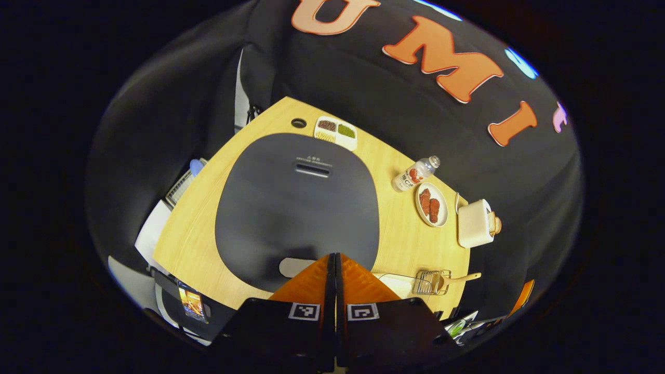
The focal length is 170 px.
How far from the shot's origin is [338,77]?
493 mm

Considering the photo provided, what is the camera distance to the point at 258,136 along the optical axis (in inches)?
18.69

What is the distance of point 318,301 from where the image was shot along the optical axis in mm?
75

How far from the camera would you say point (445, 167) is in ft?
1.958

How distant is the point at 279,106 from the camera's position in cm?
57.1

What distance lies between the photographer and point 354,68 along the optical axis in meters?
0.439

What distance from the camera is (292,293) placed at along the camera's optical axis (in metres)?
0.083

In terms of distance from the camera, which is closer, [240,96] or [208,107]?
[208,107]

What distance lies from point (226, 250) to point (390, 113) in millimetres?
662

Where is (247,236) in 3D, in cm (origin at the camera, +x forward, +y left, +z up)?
(16.0, 9.5, -5.9)

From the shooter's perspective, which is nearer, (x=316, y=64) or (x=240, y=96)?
(x=316, y=64)

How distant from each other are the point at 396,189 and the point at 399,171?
0.115m

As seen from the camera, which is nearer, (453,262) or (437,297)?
(437,297)

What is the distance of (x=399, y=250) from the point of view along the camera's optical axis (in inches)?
17.30

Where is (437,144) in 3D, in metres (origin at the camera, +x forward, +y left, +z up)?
(0.535, -0.408, 0.197)

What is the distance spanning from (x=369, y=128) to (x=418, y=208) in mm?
418

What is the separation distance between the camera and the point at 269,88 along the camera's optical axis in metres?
0.678

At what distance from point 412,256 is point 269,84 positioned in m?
1.059

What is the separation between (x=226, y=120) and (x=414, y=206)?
3.934 ft

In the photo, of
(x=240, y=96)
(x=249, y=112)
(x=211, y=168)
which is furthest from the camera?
(x=249, y=112)

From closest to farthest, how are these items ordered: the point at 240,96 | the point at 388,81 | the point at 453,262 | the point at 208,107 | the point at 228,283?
the point at 228,283
the point at 388,81
the point at 453,262
the point at 208,107
the point at 240,96

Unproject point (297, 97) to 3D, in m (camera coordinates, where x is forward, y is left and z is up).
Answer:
(0.646, 0.160, 0.481)

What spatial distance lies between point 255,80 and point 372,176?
2.747 ft
